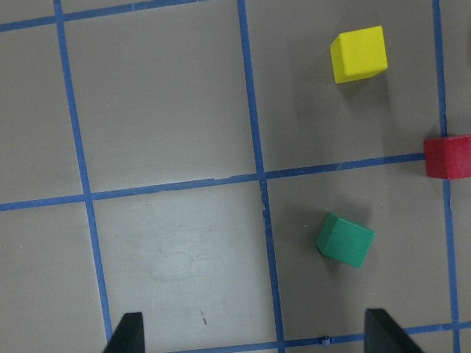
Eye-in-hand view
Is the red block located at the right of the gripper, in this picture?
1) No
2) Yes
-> 2
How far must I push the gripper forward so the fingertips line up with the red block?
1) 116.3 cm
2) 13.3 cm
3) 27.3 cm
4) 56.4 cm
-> 3
